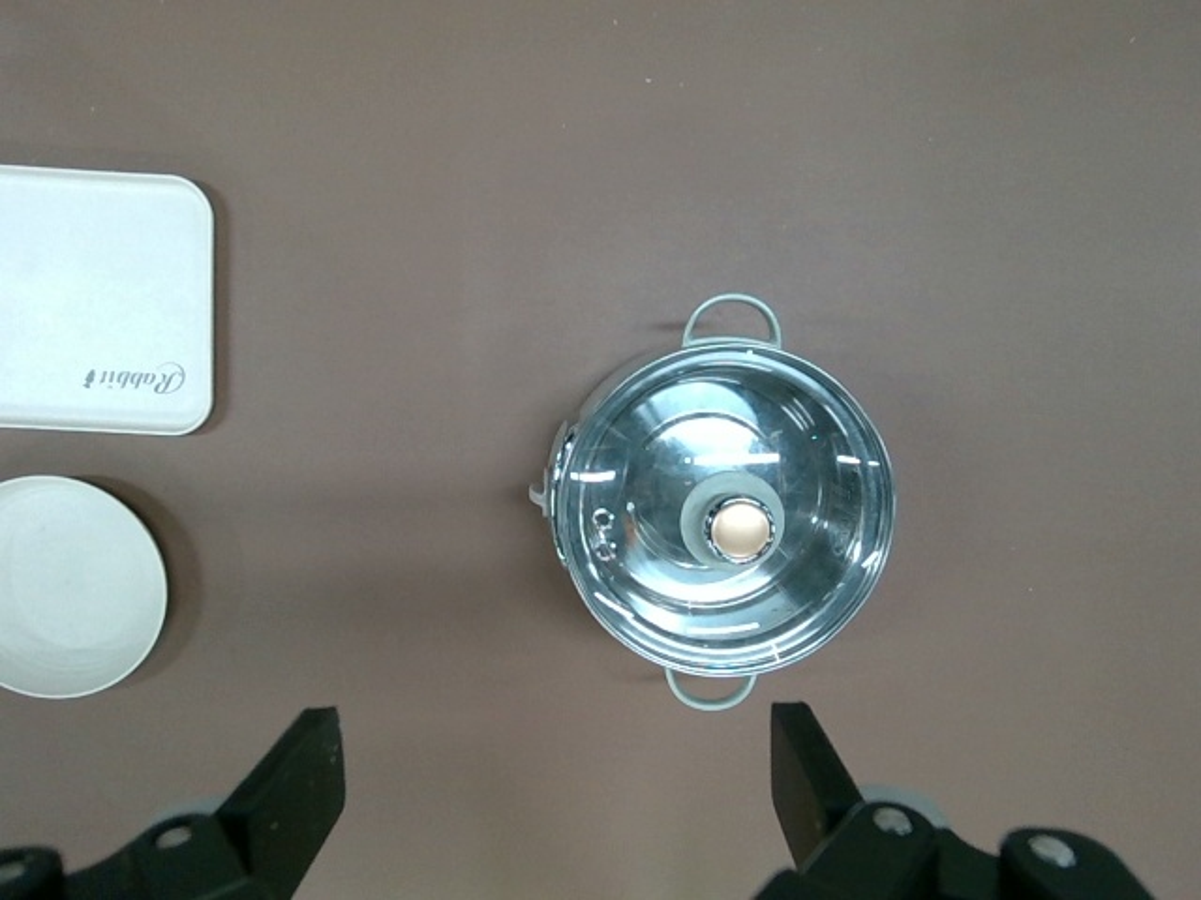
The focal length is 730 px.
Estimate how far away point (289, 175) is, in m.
0.619
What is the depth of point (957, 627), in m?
0.665
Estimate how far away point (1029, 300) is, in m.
0.638
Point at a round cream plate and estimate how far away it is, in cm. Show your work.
Location: (66, 584)
Opposite edges: (84, 482), (84, 696)
Size in the image = 696 − 482 = 214 px
True size ≈ 19.2 cm
Depth = focal length × true size / size in the image = 730 × 19.2 / 214 = 65.5 cm
